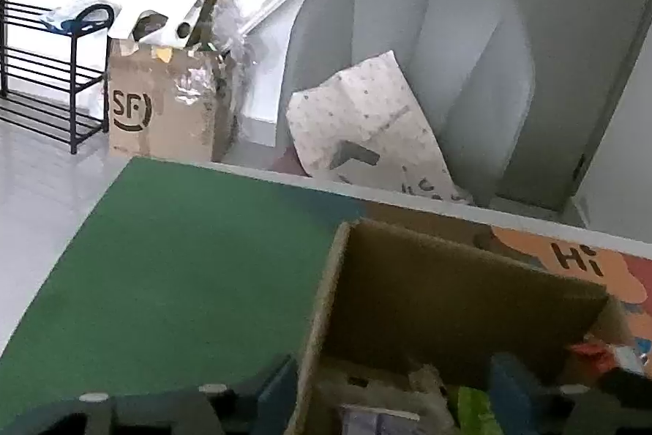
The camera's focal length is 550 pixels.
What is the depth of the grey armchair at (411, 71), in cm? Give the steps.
Actual size ≈ 46.0 cm
Edges: (291, 37), (530, 106)
Size in the image = sqrt((530 - 291)^2 + (106 - 37)^2) = 249 px
Distance = focal length * actual size / size in the image = 550 * 46.0 / 249 = 101.6 cm
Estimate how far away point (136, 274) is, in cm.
34.1
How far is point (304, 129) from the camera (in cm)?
93.6
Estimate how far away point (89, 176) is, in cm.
160.1
